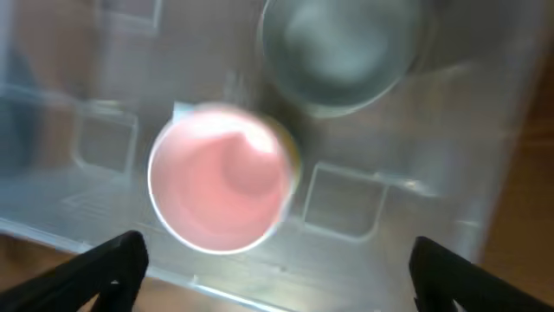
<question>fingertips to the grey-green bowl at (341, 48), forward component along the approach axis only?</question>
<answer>Roughly 22.2 centimeters.</answer>
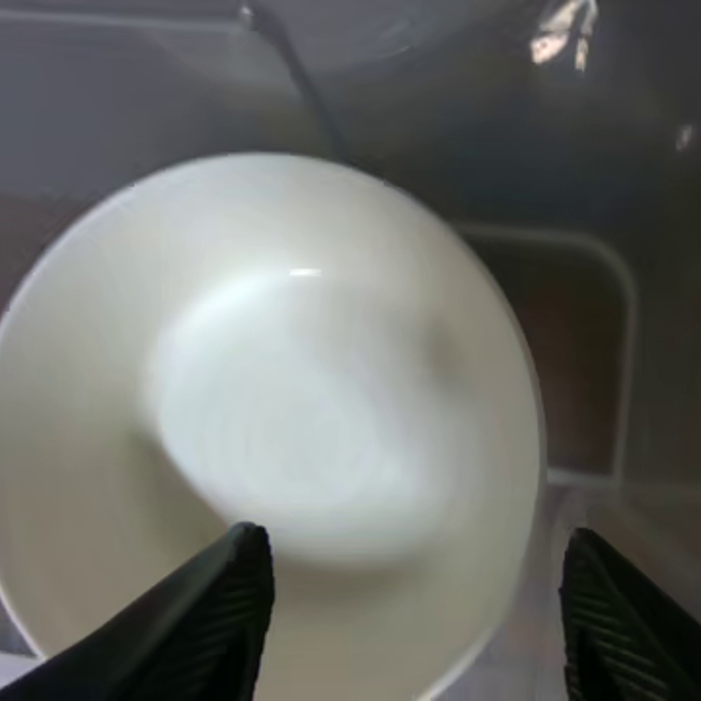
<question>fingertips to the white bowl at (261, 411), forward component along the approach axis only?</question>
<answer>Roughly 7.6 centimeters.</answer>
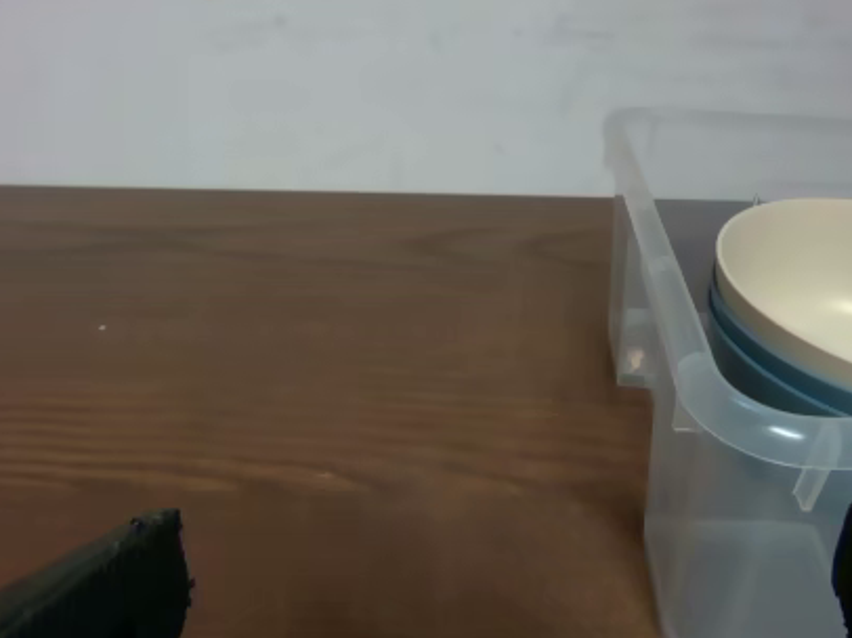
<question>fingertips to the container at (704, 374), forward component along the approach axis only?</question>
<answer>Roughly 9.0 centimeters.</answer>
